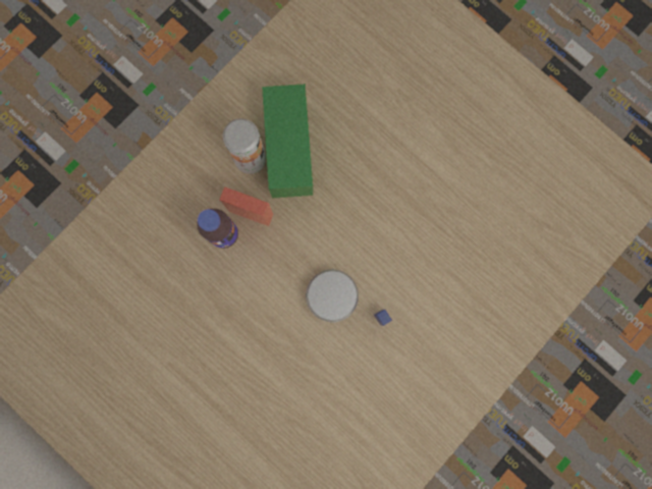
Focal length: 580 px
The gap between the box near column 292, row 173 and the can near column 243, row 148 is 6 millimeters.
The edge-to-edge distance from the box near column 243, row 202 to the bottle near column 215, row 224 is 13 millimeters.
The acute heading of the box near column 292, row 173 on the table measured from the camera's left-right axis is 86°.
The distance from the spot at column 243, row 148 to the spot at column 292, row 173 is 95 millimeters.
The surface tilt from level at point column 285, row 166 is 0°.
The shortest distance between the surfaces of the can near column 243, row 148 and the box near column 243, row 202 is 49 millimeters.
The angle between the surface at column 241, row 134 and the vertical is 90°.
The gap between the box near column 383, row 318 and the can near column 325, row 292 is 32 millimeters.
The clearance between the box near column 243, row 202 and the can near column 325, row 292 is 115 millimeters.
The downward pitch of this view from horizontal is 83°.
